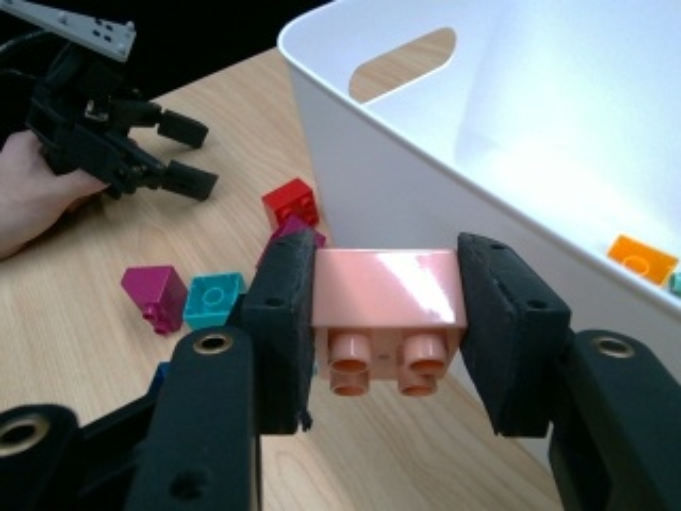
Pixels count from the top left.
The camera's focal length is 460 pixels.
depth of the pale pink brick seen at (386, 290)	9.8 cm
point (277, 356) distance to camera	7.7 cm
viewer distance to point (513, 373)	7.6 cm
